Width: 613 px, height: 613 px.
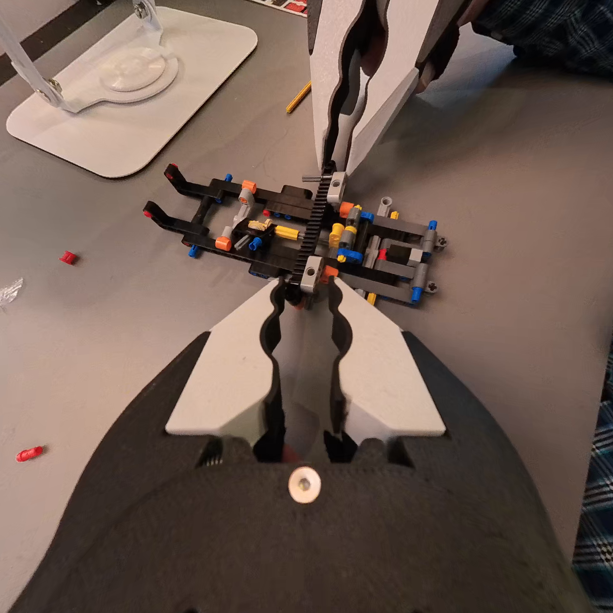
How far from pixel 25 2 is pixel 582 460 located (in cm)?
71.5

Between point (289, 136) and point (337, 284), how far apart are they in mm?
174

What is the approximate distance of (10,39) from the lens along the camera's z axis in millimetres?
184

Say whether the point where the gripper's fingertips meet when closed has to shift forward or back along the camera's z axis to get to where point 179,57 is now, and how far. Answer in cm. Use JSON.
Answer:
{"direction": "forward", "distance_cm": 11.2}

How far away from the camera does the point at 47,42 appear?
0.964ft

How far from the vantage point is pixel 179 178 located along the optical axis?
0.190 m

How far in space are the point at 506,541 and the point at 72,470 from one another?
0.200m

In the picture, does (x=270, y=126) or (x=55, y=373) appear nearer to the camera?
(x=55, y=373)

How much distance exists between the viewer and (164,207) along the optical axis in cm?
20.4

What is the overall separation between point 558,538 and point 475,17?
0.335m

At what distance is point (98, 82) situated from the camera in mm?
250

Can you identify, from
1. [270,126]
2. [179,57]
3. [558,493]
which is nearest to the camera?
[558,493]

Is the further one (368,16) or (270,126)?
(270,126)

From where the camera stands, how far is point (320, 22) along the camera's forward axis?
151 millimetres

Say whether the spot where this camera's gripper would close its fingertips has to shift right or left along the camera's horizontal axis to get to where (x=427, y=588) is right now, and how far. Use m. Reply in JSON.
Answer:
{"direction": "right", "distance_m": 0.018}

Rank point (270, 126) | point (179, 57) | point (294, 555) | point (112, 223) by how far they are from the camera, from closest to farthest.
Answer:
point (294, 555) < point (112, 223) < point (270, 126) < point (179, 57)

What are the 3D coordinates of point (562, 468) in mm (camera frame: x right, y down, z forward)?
(130, 83, 131)

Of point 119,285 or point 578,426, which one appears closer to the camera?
point 578,426

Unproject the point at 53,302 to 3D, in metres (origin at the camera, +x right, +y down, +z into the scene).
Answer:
(-0.177, -0.003, 0.181)

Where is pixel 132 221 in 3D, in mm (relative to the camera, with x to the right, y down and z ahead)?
(-136, -66, 201)

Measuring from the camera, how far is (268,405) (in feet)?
0.229

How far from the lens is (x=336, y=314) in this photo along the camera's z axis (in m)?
0.103

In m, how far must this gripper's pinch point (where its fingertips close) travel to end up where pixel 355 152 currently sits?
0.088

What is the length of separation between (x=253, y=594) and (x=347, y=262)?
0.493 ft

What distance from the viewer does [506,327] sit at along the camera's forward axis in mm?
157

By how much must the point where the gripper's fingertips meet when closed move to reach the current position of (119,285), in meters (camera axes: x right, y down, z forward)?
(-0.132, 0.001, 0.031)

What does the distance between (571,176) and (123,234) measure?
1.116 ft
